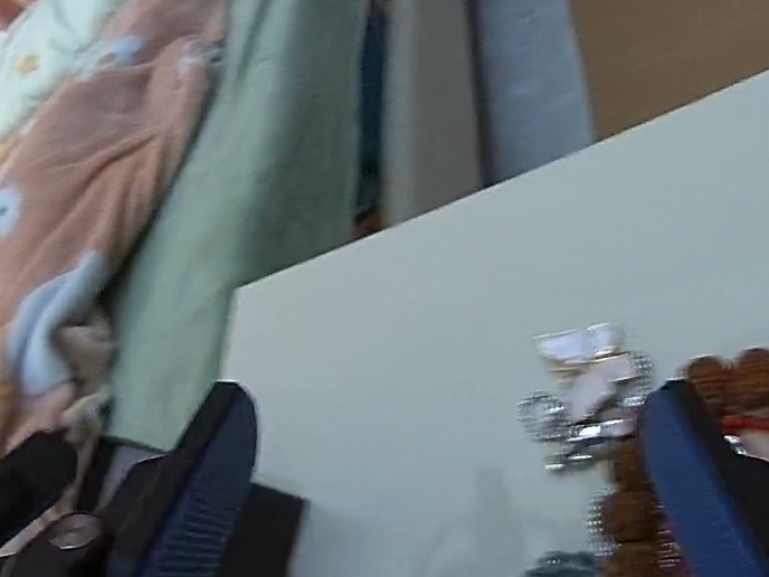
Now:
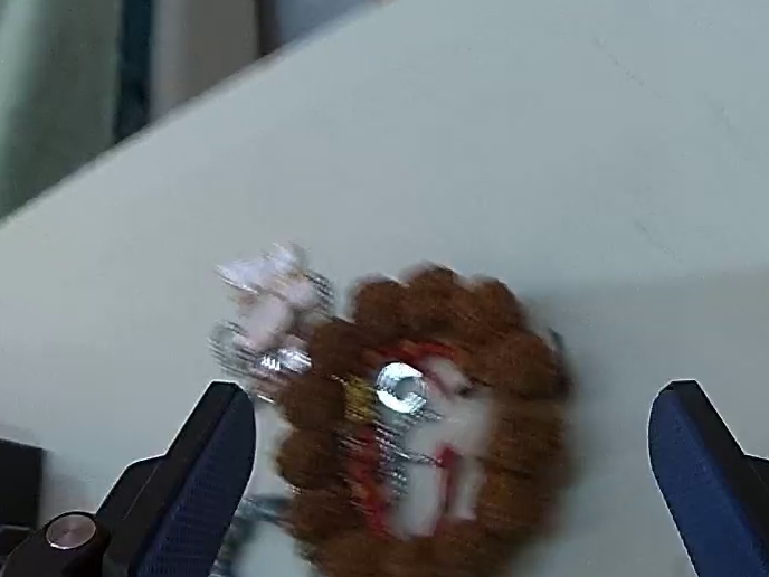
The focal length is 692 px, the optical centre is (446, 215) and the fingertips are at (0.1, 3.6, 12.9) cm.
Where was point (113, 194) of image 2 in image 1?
[400, 259]
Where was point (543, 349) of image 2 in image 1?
out of view
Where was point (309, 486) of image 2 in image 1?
[631, 542]
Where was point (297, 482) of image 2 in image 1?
[619, 538]
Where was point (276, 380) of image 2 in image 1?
[596, 445]
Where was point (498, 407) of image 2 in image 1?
out of view
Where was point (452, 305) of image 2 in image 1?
out of view
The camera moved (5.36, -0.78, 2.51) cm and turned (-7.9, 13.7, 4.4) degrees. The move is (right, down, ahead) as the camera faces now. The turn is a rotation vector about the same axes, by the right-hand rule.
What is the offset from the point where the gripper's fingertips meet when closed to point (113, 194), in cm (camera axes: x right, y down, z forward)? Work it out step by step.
In image 1: (400, 259)
Lens distortion: too large to triangulate
Estimated depth ~ 28.6 cm
Right of the camera ~ -15.0 cm
Down from the camera ~ -1.0 cm
Offset = (right, down, depth) - fingertips = (-15.0, -1.0, 28.6) - (0.1, 3.6, 12.9) = (-15.1, -4.6, 15.7) cm
If I closed now, would that point be between the fingertips? no
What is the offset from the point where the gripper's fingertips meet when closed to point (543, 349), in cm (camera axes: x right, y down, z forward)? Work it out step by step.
In image 1: out of view, so can't triangulate
Estimated depth ~ 16.5 cm
Right of the camera = (x - centre x) * depth / focal length = (543 - 446) * 16.5 / 692 = 2.3 cm
Down from the camera = (y - centre y) * depth / focal length = (349 - 215) * 16.5 / 692 = 3.2 cm
Offset = (right, down, depth) - fingertips = (2.3, 3.2, 16.5) - (0.1, 3.6, 12.9) = (2.2, -0.4, 3.6) cm
If I closed now, would that point be between the fingertips? no
